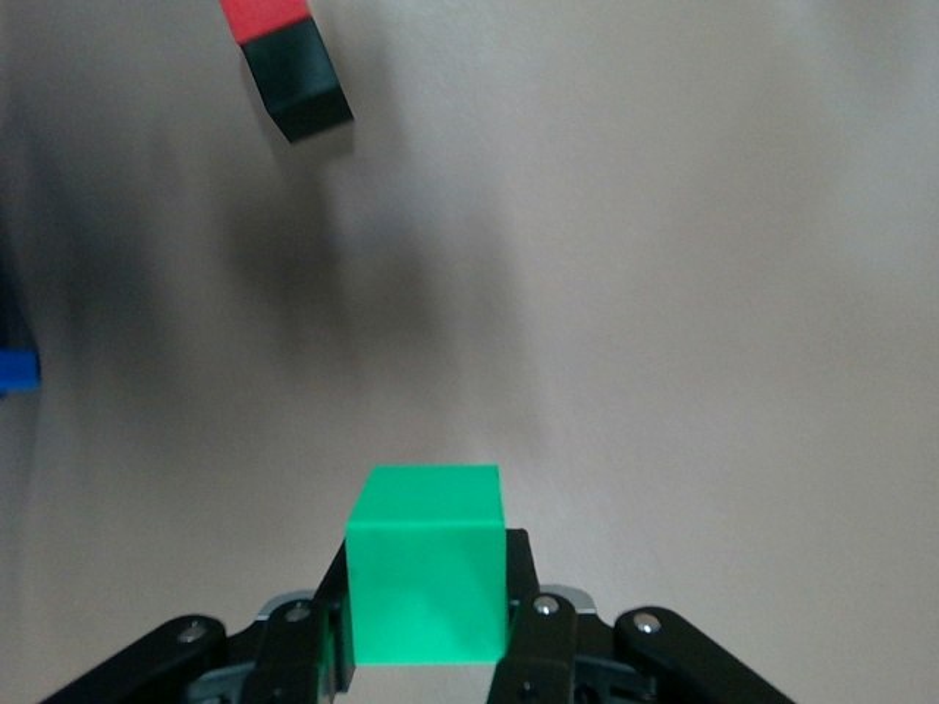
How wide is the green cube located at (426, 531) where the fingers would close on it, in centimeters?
about 3.5 centimeters
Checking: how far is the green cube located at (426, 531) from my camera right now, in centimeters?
about 12.2 centimeters
